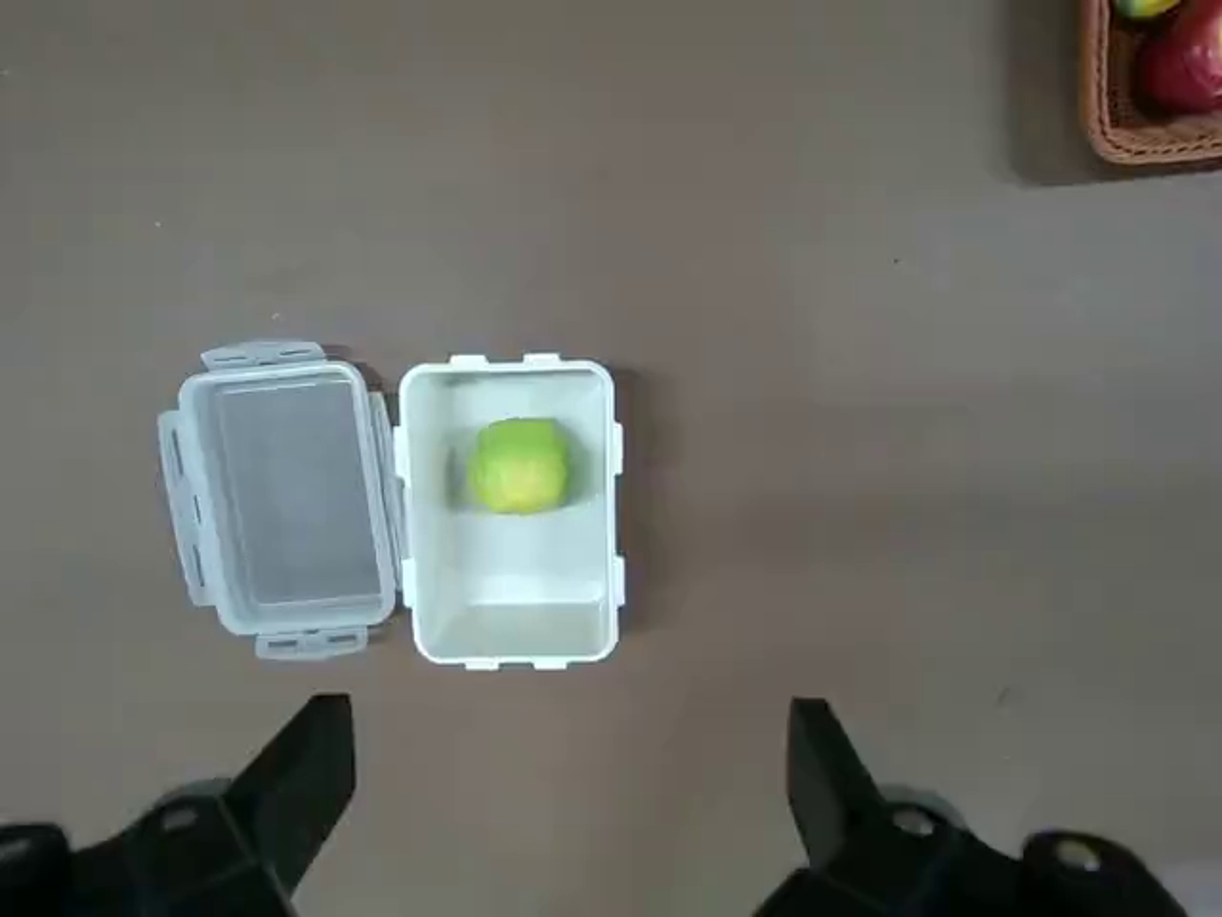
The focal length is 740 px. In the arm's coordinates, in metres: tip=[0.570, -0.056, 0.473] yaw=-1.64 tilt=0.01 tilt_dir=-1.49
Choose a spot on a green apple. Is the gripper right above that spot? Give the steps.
Green apple: pixel (520, 463)
Spot straight below the gripper: (603, 475)
Error right in the picture ~ -0.060 m
Error up in the picture ~ 0.009 m
Picture right, in the arm's axes = (cos(yaw), sin(yaw)) = (cos(-1.64), sin(-1.64)) = (-0.069, -0.998)
Picture up, in the arm's axes = (-sin(yaw), cos(yaw)) = (0.998, -0.069)
Move = error right * picture right + error up * picture up = -0.060 * (-0.069, -0.998) + 0.009 * (0.998, -0.069) = (0.013, 0.059) m
New position = tip + move = (0.570, -0.056) + (0.013, 0.059) = (0.583, 0.003) m
Length of the move = sqrt(0.013**2 + 0.059**2) = 0.060 m
Lined up (within 0.02 m)? 0.060 >= 0.02, so no
